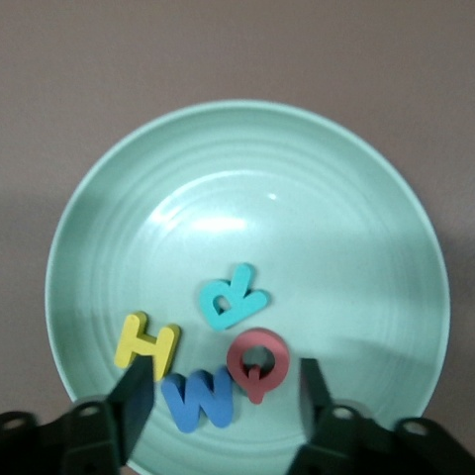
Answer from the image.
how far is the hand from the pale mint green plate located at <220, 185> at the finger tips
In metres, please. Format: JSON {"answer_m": 0.101}
